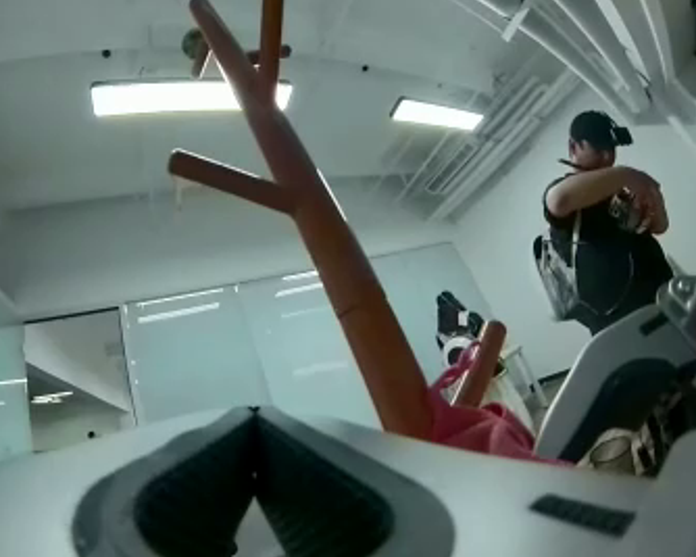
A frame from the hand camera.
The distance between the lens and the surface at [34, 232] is 1.8 meters.
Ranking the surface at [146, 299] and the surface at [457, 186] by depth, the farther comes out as the surface at [457, 186].
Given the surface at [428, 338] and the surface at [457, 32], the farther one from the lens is the surface at [428, 338].
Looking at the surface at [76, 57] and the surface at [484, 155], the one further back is the surface at [484, 155].
